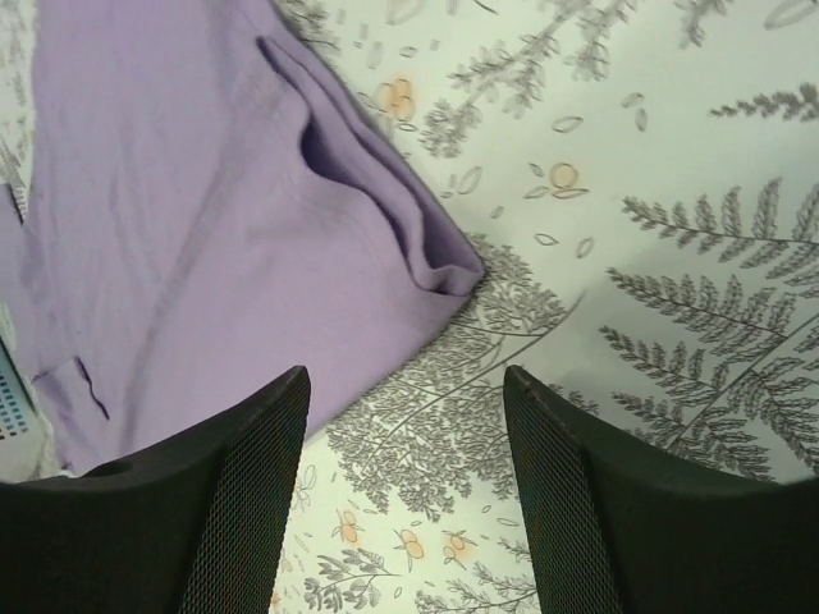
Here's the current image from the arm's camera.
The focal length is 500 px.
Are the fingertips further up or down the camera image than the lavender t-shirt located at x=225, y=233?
Down.
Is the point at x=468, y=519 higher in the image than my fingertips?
No.
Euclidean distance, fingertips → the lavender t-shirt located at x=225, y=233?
16.0 cm.
